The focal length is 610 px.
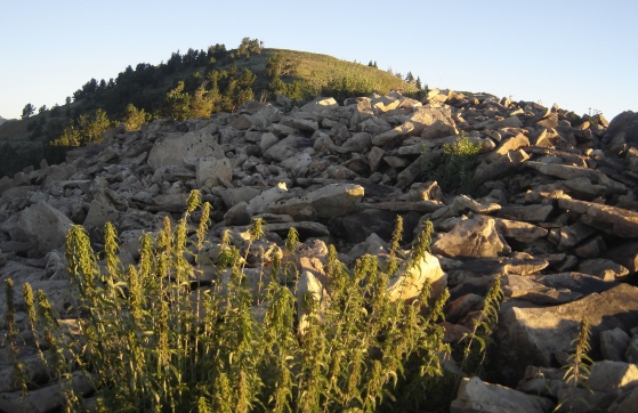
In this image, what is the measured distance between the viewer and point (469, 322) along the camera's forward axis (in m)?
5.98

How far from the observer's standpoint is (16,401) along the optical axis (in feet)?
15.5

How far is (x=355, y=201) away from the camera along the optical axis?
29.5 ft

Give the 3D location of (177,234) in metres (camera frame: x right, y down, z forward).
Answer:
(-0.95, 0.19, 4.12)

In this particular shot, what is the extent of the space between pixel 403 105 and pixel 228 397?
42.4 ft

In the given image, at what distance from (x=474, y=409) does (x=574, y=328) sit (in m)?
1.83

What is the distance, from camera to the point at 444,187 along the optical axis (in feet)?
33.9

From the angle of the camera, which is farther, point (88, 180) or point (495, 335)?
point (88, 180)

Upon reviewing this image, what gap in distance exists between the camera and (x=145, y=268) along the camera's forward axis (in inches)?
167

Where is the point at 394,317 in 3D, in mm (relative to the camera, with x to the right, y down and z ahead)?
(572, 845, 4651)

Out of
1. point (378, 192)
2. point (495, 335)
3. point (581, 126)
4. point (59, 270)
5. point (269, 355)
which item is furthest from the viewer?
point (581, 126)

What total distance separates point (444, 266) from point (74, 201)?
736 cm

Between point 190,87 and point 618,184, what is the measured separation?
3106cm

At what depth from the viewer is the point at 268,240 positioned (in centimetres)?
806

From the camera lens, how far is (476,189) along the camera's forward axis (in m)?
10.2

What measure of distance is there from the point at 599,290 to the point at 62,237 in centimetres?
730

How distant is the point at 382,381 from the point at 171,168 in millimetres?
9082

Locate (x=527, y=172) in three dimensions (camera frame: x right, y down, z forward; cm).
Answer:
(340, -55, 1003)

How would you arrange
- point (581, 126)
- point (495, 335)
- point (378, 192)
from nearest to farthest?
point (495, 335) < point (378, 192) < point (581, 126)

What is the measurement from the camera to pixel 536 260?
7206 millimetres

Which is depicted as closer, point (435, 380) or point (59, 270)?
point (435, 380)

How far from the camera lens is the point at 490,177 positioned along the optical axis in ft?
33.6

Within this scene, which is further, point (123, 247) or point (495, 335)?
point (123, 247)
